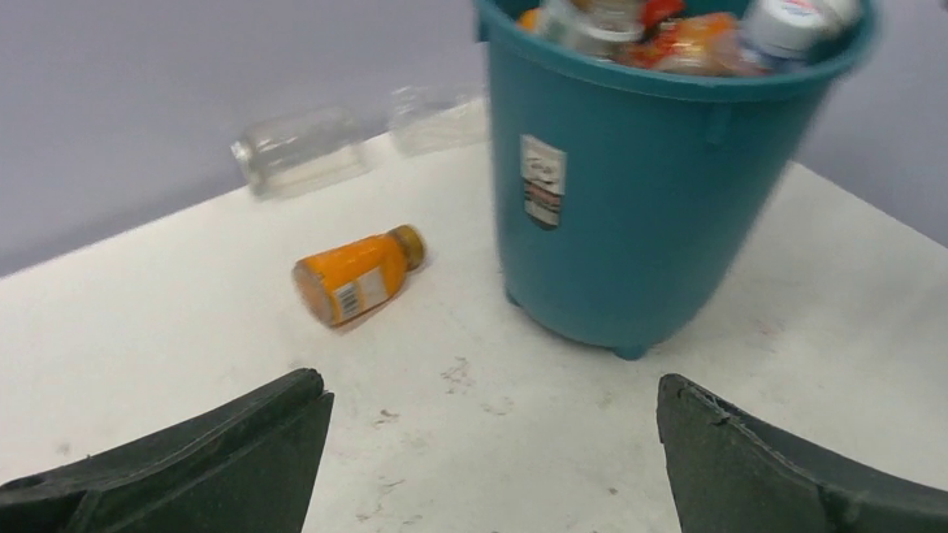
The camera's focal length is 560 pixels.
[request] From the wrist camera view, how far is the bin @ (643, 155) from the fingertips, in cm? Digits only.
[reply] 20.5
[request] How far ahead along the tool axis is the orange bottle @ (347, 278) from the TCP, in cm? Digits only.
[reply] 24.7
[request] Should the hand be moved left or right to match up with the orange bottle @ (347, 278)?
[reply] left
